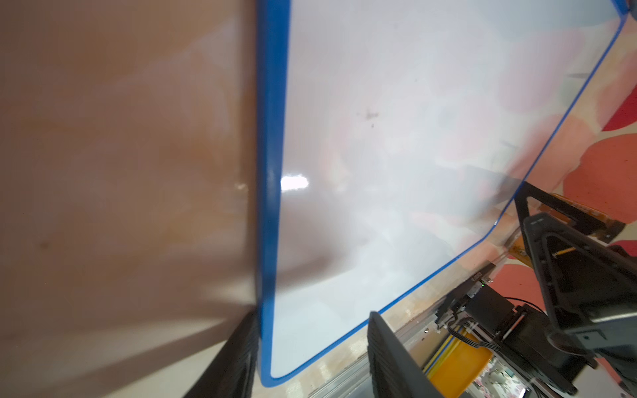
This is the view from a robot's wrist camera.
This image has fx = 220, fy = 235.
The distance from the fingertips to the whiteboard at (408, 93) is 0.09 m.
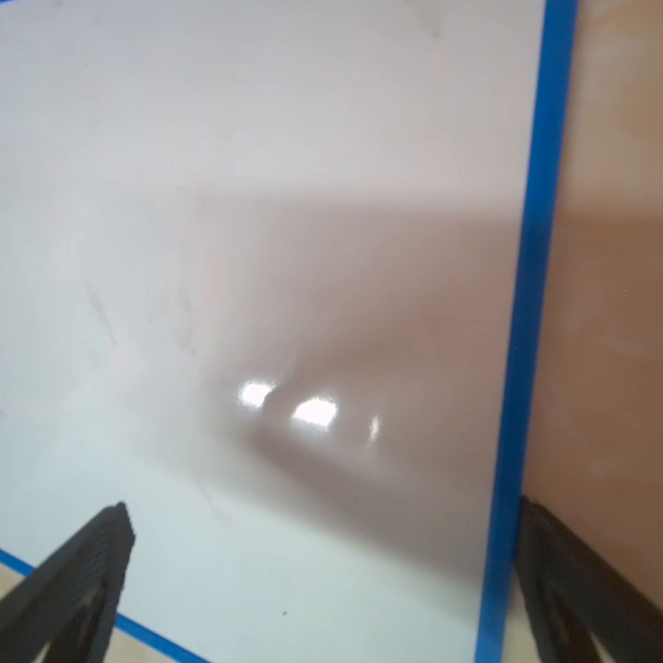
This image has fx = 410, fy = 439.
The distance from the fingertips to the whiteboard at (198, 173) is 0.09 m.
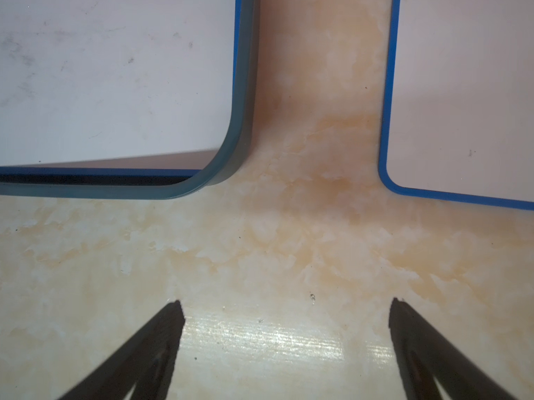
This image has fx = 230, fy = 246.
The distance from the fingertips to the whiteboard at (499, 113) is 0.22 m.
